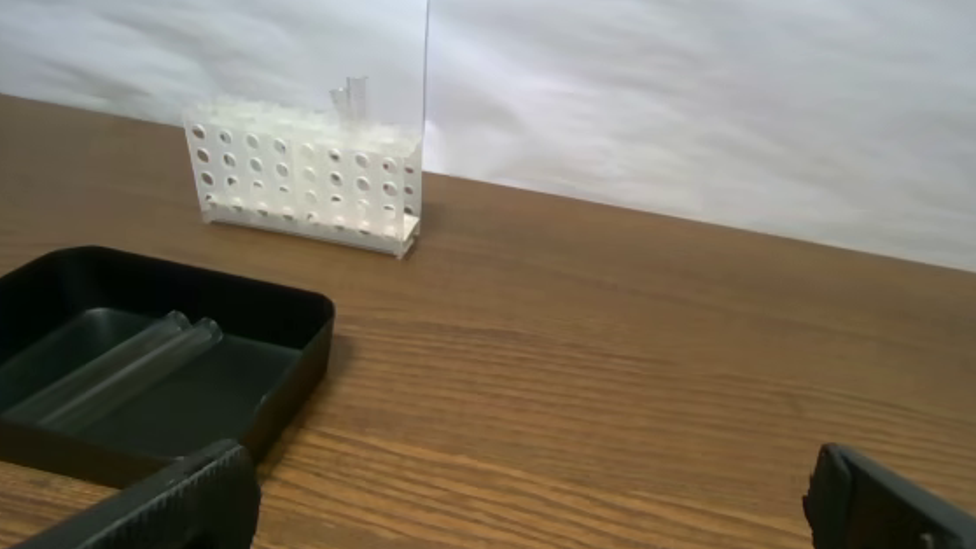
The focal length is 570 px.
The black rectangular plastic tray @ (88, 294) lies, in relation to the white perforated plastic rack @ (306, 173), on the left side of it in the image.
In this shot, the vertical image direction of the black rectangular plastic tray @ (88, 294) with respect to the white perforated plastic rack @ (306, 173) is down.
